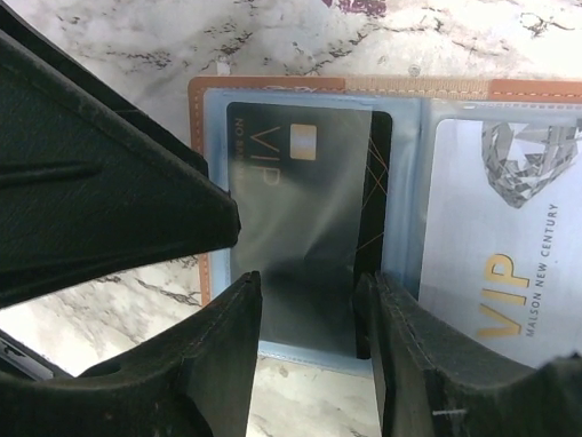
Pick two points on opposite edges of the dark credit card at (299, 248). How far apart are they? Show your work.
True size ~ 8.6 cm
Opposite edges: (293, 345), (310, 107)
Apparent size = sqrt((310 - 293)**2 + (345 - 107)**2) = 239 px
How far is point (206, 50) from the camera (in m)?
0.16
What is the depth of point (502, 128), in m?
0.12
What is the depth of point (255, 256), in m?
0.16
